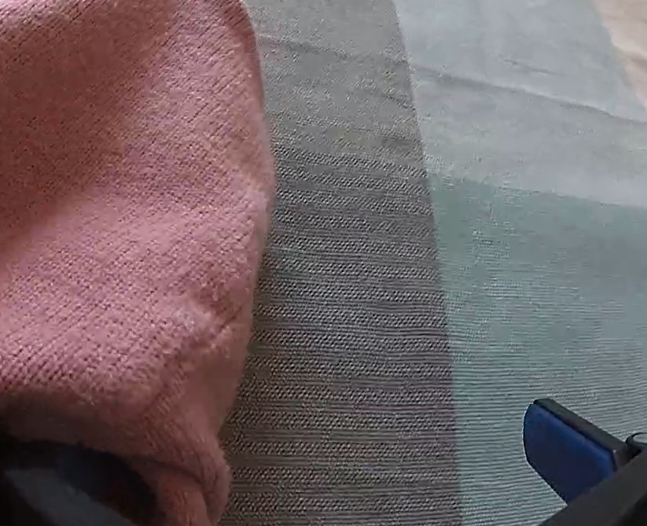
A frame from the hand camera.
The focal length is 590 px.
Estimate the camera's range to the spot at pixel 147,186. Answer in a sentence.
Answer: The scene depth at the spot at pixel 147,186 is 115 mm.
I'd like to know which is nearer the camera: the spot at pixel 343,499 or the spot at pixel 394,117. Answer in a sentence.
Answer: For the spot at pixel 343,499 versus the spot at pixel 394,117, closer to the camera is the spot at pixel 343,499.
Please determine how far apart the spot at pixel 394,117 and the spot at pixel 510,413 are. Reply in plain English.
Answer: Straight-line distance, the spot at pixel 394,117 to the spot at pixel 510,413: 131 mm.
